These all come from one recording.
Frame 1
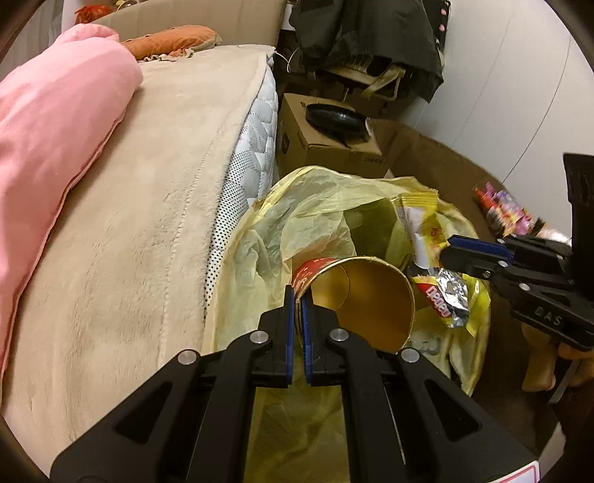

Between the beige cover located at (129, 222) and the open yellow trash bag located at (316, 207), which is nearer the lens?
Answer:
The beige cover.
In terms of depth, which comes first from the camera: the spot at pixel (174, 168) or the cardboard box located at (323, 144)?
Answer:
The spot at pixel (174, 168).
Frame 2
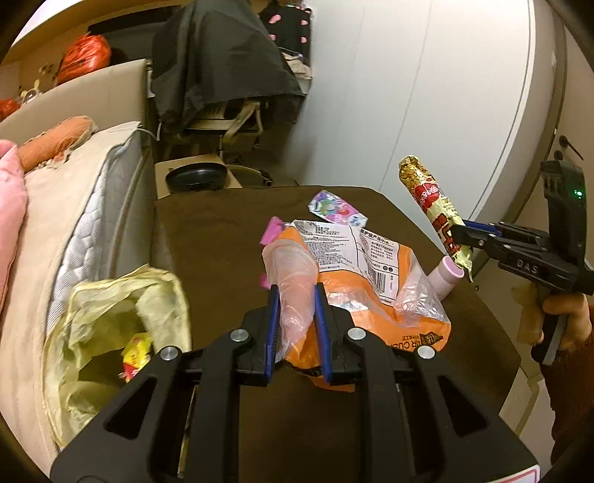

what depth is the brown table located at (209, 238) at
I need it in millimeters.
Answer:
326 mm.
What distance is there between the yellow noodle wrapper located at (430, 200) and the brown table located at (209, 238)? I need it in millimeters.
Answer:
297 mm.
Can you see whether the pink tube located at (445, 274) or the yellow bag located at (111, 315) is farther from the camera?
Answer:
The pink tube.
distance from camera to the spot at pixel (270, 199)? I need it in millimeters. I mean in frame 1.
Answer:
184 mm.
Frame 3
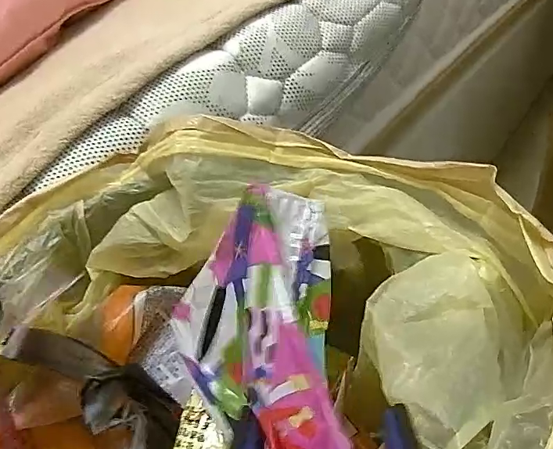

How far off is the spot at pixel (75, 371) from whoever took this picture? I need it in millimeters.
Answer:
164 mm.
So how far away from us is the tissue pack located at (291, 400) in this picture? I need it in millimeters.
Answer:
102 mm.
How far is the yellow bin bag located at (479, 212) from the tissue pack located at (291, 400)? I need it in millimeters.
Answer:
86 mm.
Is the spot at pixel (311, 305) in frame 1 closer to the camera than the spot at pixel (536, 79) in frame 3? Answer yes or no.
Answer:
Yes.
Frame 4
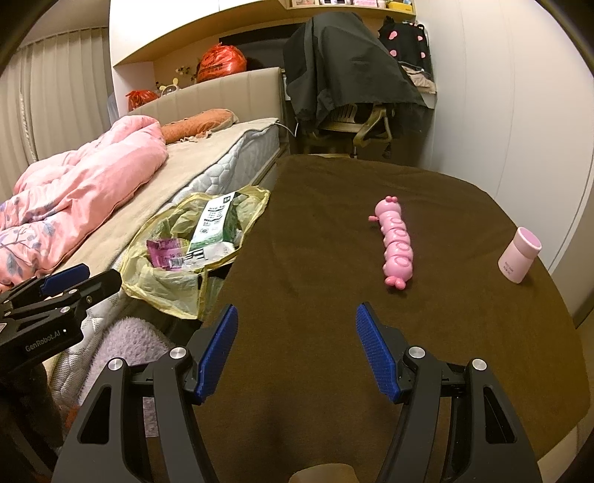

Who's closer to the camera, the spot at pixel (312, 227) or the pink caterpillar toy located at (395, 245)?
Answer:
The pink caterpillar toy located at (395, 245).
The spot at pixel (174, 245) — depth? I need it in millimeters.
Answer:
365 mm.
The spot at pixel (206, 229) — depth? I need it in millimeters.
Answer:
324 mm.
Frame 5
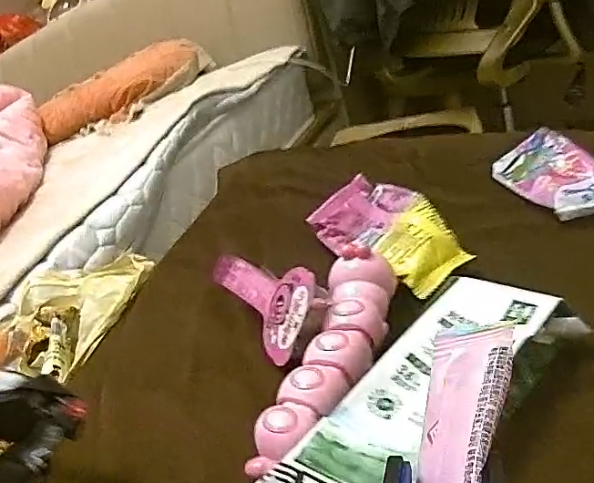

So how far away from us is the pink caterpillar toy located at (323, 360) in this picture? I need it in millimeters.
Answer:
257 mm.
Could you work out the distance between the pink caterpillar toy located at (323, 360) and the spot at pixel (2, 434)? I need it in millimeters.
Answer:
154 mm.
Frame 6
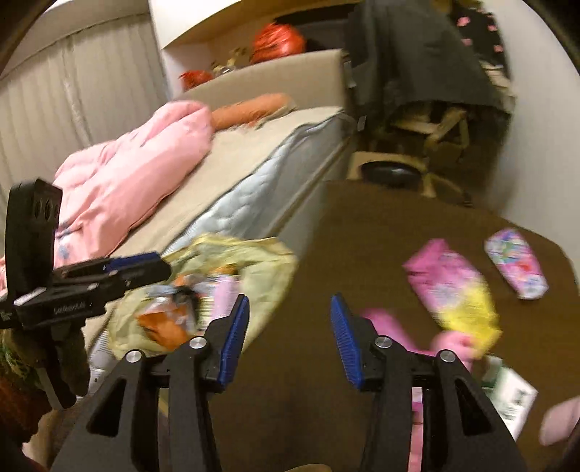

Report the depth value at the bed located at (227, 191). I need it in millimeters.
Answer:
454 mm.
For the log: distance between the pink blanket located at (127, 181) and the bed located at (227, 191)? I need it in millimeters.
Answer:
239 mm.
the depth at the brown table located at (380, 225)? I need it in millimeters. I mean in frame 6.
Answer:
283 mm.
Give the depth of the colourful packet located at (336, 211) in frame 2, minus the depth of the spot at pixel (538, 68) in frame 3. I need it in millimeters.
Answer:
-448 mm.
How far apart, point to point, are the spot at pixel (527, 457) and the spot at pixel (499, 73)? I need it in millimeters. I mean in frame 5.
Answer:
999 mm.
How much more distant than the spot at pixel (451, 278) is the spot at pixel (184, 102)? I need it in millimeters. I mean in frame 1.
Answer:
132 mm.
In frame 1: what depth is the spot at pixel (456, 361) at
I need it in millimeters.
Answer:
119 mm.
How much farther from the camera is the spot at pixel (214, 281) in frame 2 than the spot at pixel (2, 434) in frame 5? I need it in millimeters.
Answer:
57 mm.
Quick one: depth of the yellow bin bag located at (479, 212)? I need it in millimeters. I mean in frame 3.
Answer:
144 mm.
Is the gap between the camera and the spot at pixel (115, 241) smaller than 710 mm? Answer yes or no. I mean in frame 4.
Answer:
Yes.
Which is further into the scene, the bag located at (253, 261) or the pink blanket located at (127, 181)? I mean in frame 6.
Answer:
The pink blanket.
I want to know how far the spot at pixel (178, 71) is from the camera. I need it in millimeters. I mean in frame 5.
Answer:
1319 mm.
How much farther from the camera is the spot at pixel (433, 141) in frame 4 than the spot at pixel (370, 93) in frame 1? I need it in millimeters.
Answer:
338 mm.
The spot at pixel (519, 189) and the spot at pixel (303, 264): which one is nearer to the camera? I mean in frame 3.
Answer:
The spot at pixel (303, 264).
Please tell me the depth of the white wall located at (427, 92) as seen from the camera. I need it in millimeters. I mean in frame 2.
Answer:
541 mm.
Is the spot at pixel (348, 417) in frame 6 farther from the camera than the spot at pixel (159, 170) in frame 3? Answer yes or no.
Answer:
No.
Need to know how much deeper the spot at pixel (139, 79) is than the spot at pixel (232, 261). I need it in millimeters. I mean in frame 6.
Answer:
1226 mm.
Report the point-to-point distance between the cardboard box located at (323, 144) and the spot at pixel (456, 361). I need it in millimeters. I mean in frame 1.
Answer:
631 mm.
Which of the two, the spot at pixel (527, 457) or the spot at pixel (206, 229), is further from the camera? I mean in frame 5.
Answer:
The spot at pixel (206, 229).
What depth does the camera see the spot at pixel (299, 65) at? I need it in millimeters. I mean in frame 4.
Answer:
879 mm.
